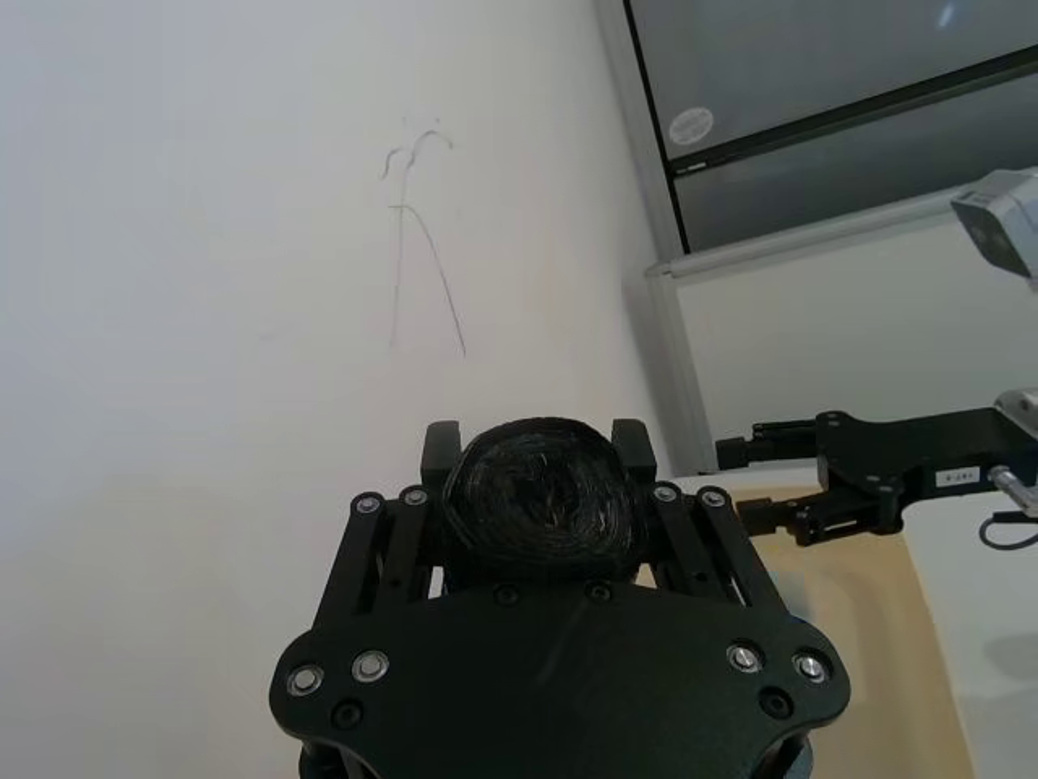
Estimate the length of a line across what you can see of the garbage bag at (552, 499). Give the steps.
True size ≈ 4.5 cm
Endpoints: (443, 506), (639, 494)
Size in the image = sqrt((639 - 443)^2 + (506 - 494)^2) = 196 px
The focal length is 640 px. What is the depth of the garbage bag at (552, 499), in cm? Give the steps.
Distance from the camera = focal length * true size / size in the image = 640 * 4.5 / 196 = 14.7 cm
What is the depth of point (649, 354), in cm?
105.9
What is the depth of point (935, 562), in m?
0.612
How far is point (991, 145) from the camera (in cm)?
115.5
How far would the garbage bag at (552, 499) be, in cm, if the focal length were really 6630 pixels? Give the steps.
Distance from the camera = focal length * true size / size in the image = 6630 * 4.5 / 196 = 152.2 cm
